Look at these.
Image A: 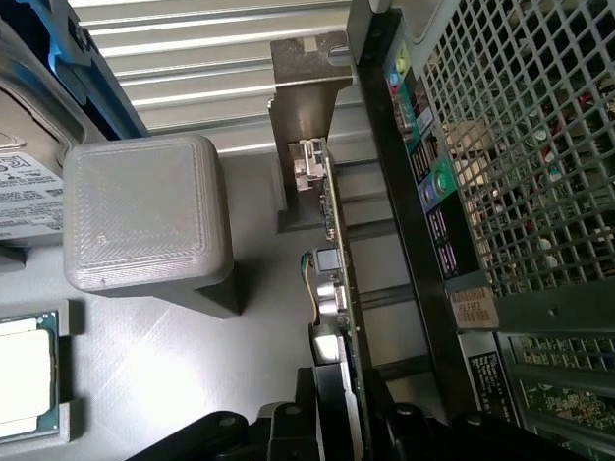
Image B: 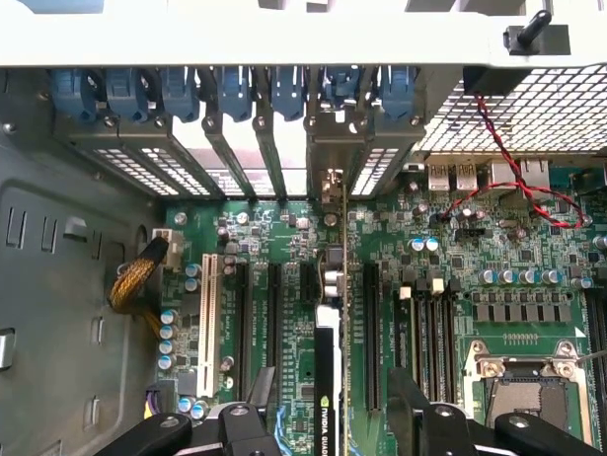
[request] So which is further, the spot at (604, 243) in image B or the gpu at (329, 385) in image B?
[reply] the spot at (604, 243) in image B
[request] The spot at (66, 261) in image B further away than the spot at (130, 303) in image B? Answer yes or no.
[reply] no
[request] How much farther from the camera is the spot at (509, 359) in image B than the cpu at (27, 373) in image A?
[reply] 2.4 in
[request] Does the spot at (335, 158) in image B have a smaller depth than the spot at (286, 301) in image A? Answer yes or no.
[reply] yes
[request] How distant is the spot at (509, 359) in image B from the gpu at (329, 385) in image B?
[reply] 5.1 in
